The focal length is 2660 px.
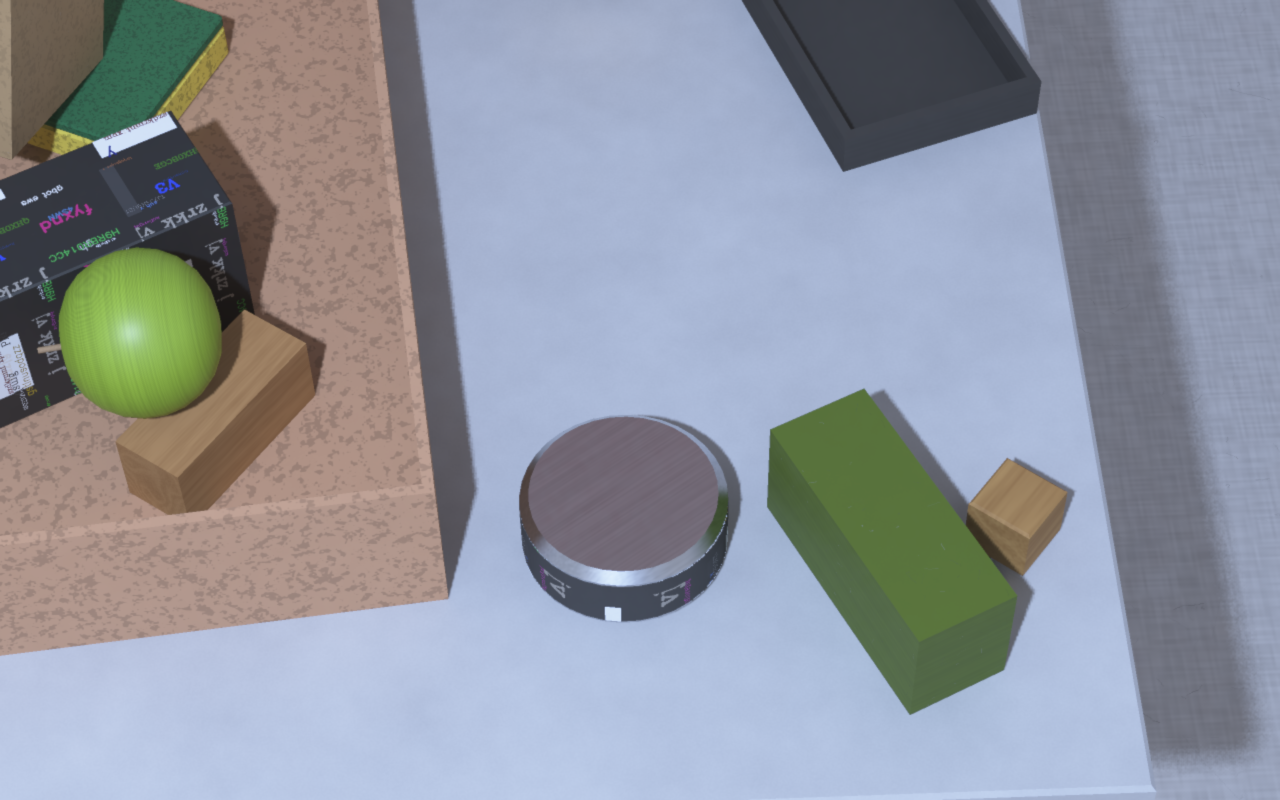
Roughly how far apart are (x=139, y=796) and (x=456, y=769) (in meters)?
0.123

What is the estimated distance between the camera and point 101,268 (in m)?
1.061

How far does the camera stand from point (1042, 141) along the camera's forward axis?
1.239 metres

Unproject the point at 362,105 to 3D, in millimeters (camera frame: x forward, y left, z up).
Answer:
(1254, 131, 139)

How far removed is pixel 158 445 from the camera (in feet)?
3.572

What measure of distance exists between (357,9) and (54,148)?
0.164 meters

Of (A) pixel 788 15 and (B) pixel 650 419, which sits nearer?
(B) pixel 650 419

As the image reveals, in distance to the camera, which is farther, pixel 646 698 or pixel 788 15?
pixel 788 15

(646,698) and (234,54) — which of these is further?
(234,54)

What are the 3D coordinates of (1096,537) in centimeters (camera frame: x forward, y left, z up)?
(110.1, -18.9, -5.7)

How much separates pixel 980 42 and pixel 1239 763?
2.472ft

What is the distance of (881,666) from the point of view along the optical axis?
3.475 feet

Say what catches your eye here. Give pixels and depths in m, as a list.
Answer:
- can (624,518): 1.068 m
- cube (1016,515): 1.073 m

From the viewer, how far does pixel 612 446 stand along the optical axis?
1.090m

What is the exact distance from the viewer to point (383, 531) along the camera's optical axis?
3.424 ft

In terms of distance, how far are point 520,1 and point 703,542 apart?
0.356m

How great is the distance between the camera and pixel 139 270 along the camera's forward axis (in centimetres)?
105.7

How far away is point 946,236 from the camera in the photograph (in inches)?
47.37
